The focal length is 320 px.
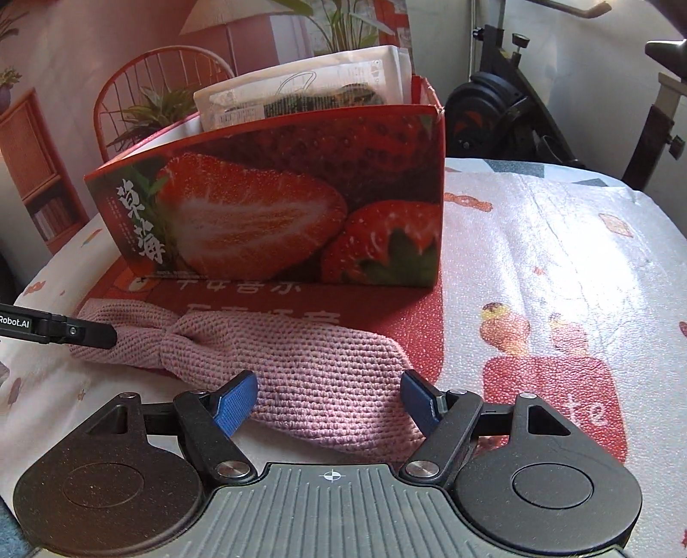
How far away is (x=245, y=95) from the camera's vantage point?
331 mm

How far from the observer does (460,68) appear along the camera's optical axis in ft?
3.356

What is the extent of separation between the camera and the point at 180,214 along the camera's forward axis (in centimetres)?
23.4

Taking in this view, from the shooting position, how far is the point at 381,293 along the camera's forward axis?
0.775 ft

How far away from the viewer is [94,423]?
65mm

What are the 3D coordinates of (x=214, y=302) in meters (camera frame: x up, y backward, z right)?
(-0.002, -0.262, -0.096)

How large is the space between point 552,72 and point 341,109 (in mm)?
1212

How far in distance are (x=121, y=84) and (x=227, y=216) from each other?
75.0 cm

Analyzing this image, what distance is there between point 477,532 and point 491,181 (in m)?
0.404

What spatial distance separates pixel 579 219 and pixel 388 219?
25.4 cm

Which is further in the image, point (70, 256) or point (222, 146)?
point (70, 256)

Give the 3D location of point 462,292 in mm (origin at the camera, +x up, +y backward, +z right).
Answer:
(5, -223, 99)

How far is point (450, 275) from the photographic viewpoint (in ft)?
0.780

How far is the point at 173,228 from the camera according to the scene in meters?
0.245

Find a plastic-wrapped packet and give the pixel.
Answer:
[309, 99]

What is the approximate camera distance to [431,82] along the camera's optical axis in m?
1.044

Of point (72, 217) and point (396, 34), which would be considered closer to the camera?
point (396, 34)

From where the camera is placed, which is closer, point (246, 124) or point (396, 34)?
point (246, 124)
